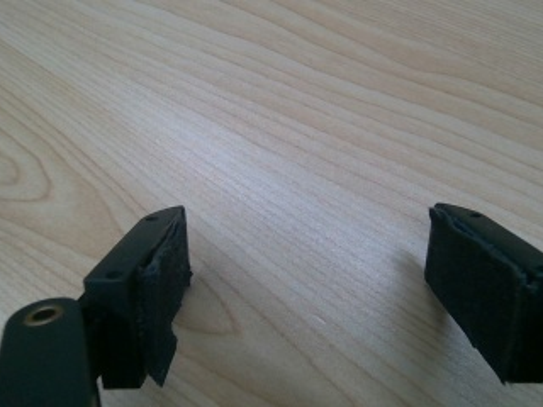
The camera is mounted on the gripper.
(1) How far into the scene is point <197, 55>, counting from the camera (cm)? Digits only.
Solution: 15.5
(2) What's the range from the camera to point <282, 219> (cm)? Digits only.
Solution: 11.6
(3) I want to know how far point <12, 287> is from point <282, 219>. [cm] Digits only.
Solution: 8.1
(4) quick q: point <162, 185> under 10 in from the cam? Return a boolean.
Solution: true
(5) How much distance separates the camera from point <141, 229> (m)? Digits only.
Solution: 0.080
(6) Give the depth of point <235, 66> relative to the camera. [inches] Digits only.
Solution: 5.9
